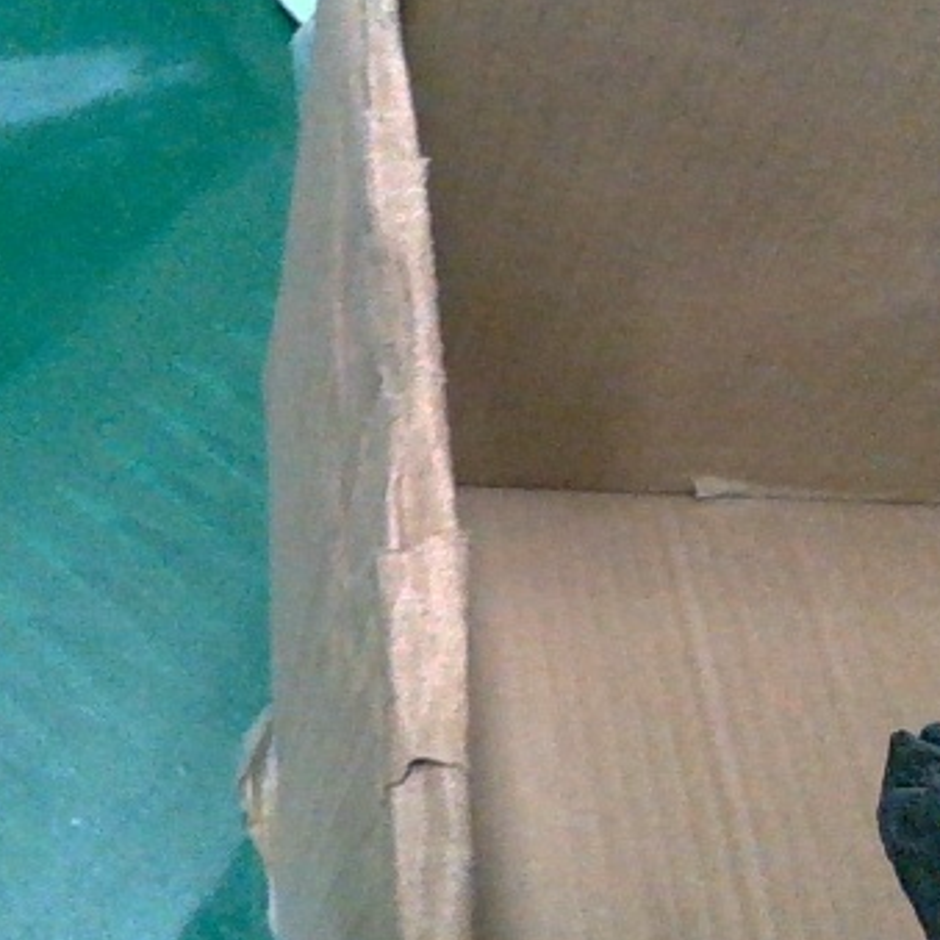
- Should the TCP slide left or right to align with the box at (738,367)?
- right
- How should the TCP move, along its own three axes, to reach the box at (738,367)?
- 10.0 centimeters to the right / 4.9 centimeters down / 21.0 centimeters forward
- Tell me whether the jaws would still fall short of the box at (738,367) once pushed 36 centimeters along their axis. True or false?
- false
